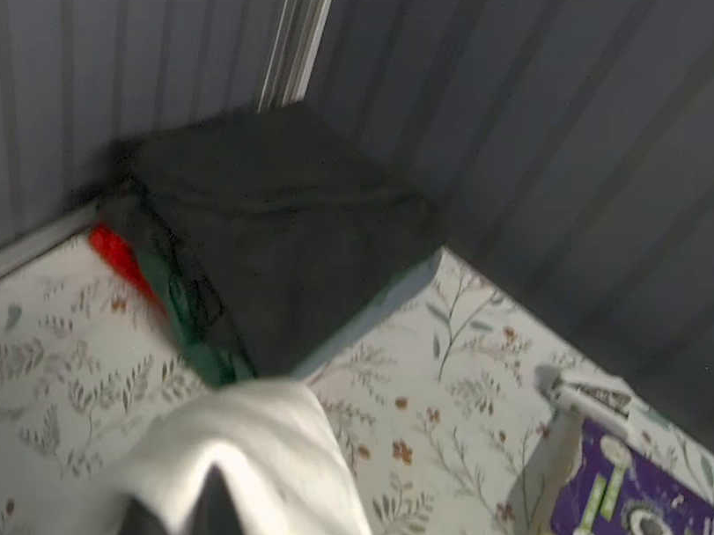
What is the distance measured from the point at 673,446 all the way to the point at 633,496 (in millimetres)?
98

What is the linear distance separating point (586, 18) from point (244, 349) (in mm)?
378

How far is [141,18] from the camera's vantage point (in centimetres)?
47.5

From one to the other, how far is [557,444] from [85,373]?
0.387 meters

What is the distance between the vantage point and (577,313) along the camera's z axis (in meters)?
0.693

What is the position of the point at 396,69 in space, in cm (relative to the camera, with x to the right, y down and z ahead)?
(4.0, -20.2, 66.2)

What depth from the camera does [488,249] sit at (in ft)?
2.348

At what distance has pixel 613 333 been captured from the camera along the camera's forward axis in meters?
0.682

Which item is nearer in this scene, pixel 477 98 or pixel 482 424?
pixel 482 424

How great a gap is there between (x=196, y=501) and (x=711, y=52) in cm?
53.9

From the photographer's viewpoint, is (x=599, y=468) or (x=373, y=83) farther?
(x=373, y=83)

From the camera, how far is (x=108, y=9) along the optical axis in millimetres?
436

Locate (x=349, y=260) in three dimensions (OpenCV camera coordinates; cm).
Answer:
(-1.1, -0.7, 51.0)

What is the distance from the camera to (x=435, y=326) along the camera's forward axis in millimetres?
612

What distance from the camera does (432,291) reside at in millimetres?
637

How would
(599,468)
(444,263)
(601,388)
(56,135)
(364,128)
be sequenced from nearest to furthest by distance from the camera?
1. (56,135)
2. (599,468)
3. (601,388)
4. (444,263)
5. (364,128)

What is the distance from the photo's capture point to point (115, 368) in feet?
1.535

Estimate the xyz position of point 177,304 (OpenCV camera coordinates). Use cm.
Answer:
(-14.4, 2.9, 46.9)

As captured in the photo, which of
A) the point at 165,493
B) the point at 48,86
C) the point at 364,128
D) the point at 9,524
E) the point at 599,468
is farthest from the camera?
the point at 364,128

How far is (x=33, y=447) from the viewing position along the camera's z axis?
410 millimetres

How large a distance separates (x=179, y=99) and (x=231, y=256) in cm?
22.3

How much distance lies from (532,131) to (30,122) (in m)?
0.462
